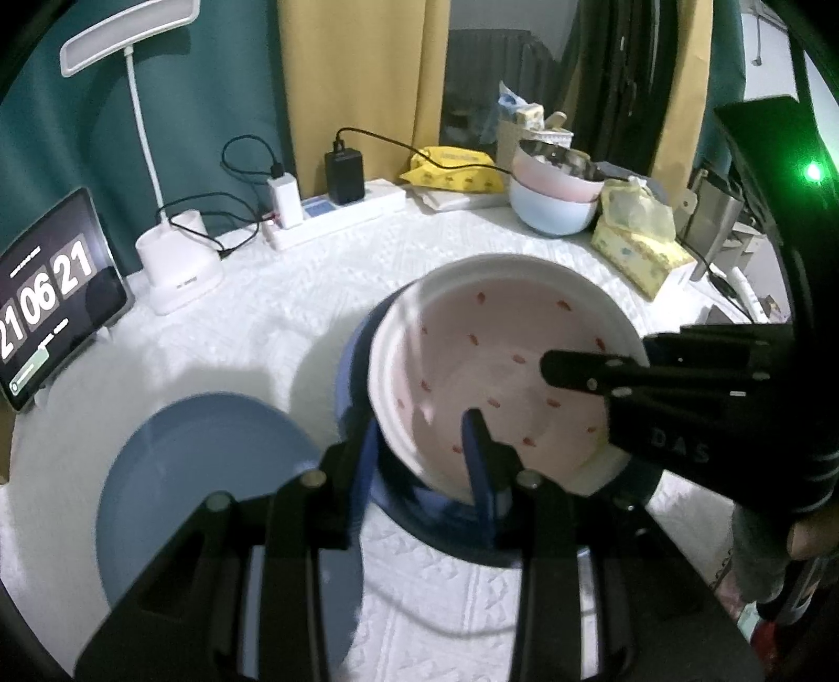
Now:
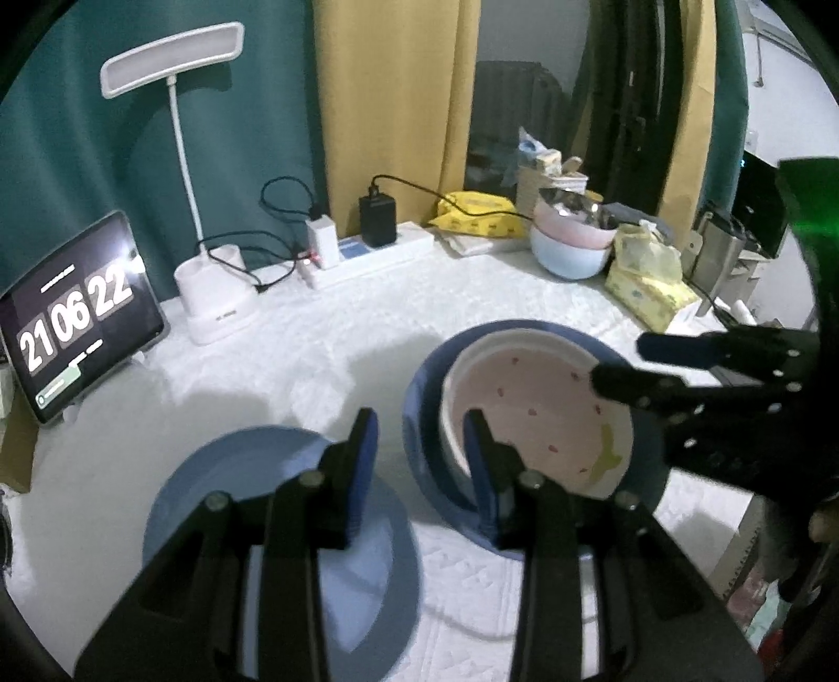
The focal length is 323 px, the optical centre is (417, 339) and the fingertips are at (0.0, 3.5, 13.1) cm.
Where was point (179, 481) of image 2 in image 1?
[127, 457]
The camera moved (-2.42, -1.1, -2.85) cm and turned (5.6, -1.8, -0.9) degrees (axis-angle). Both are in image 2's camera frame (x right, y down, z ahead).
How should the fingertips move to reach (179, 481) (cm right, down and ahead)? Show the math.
Same point in image 1: (127, 457)
Lens distortion: too large to triangulate
Estimated depth ≈ 17.0 cm
Right of the camera ≈ -17.4 cm
Down from the camera ≈ 10.4 cm
From the fingertips = (right, down, depth) − fingertips = (-17.4, 10.4, 17.0) − (0.0, 3.5, 13.1) = (-17.4, 6.9, 3.9) cm
Between the fingers? no
